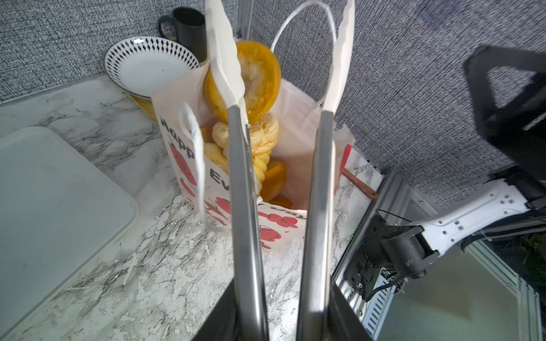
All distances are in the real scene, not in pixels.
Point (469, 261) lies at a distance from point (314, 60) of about 76.4 centimetres.
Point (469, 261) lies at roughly 58.7 centimetres from the camera.
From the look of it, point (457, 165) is 54.1 centimetres from the camera.
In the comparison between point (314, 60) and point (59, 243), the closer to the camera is point (59, 243).
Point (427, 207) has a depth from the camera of 61.8 centimetres.
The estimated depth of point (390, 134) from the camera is 60.7 centimetres.
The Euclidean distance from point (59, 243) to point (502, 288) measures 110.3 centimetres.
